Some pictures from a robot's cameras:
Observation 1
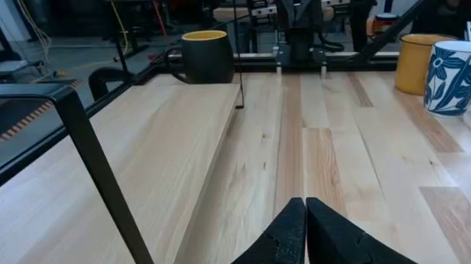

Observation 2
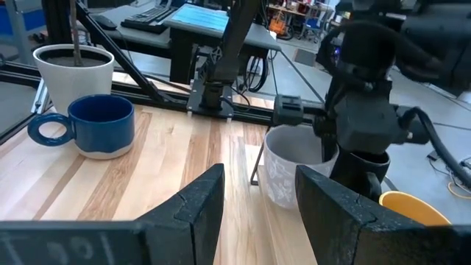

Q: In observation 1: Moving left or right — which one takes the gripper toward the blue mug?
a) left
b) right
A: b
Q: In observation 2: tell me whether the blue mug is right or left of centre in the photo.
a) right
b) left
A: b
